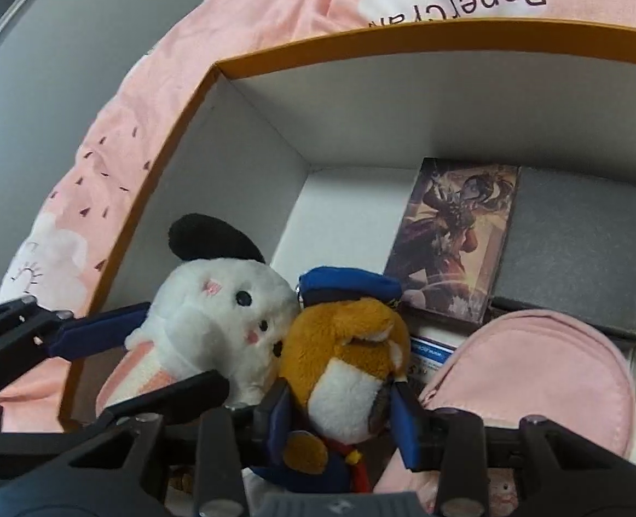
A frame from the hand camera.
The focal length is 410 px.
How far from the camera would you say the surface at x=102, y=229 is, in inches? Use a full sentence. Relative to the camera, the surface at x=102, y=229 sits at a depth of 16.8 inches.
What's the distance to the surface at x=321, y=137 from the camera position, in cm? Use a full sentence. The distance between the lens and the surface at x=321, y=137 is 25.6 centimetres.
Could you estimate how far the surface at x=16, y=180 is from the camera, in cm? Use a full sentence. Along the camera's viewing axis, the surface at x=16, y=180 is 105.7 centimetres out.
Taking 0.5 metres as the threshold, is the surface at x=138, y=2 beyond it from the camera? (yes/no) yes
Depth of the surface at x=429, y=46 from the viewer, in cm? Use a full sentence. The surface at x=429, y=46 sits 15.3 centimetres from the camera.
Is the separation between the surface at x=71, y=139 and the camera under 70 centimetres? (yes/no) no
